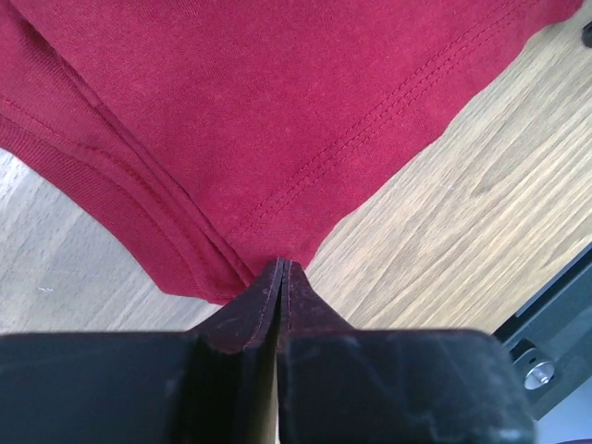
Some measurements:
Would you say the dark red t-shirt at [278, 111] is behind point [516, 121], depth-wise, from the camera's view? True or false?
false
